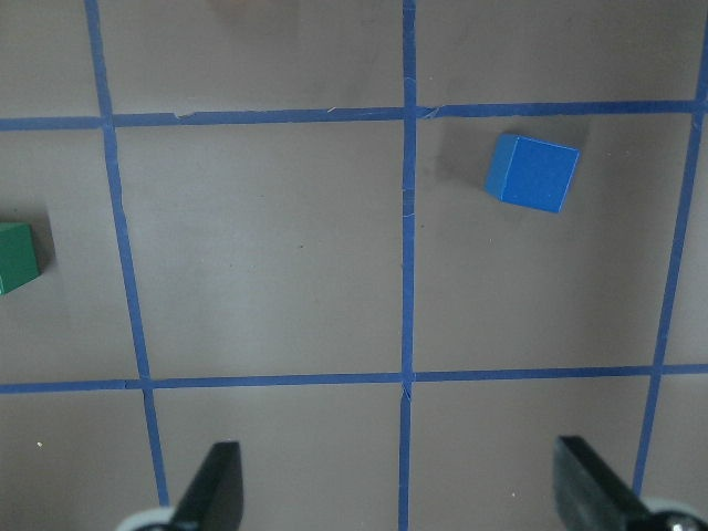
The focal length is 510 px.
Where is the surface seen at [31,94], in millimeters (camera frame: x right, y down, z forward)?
(-260, -137, 410)

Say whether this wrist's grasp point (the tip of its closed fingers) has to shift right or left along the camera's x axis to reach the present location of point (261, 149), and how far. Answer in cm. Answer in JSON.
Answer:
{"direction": "left", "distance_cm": 9.0}

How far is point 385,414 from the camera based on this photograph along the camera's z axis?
0.498m

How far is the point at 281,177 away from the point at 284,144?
2.7 centimetres

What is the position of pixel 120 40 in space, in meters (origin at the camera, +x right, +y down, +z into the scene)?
(-0.184, -0.175, 0.399)

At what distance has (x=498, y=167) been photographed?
405mm

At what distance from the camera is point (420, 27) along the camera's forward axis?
1.309ft

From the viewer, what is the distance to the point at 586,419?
50.2 cm

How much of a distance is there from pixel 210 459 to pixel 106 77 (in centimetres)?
37.4

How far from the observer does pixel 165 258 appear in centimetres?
45.0

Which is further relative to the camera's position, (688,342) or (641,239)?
(688,342)

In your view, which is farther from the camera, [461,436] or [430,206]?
[461,436]

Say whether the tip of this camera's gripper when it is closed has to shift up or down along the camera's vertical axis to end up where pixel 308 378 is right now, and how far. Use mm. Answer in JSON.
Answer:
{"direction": "down", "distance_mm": 49}

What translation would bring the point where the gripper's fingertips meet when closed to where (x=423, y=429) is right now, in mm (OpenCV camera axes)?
(54, 103, 343)

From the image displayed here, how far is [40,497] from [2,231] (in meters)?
0.291

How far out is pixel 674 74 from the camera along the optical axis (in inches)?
16.16

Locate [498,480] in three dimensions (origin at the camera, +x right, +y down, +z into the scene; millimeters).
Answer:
(144, 218, 522)

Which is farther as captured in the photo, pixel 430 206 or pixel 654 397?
pixel 654 397

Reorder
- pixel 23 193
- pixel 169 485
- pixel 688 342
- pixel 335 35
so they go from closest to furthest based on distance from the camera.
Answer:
pixel 335 35 → pixel 23 193 → pixel 688 342 → pixel 169 485

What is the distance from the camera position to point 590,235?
448 mm

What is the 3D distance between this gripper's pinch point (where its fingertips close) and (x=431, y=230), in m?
0.304

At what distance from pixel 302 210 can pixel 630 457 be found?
408 mm

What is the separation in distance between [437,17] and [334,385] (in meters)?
0.330

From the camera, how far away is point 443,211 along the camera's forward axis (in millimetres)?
441

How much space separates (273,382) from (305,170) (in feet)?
0.659

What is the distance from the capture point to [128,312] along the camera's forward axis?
46.4 cm

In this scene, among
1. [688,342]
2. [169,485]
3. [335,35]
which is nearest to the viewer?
[335,35]
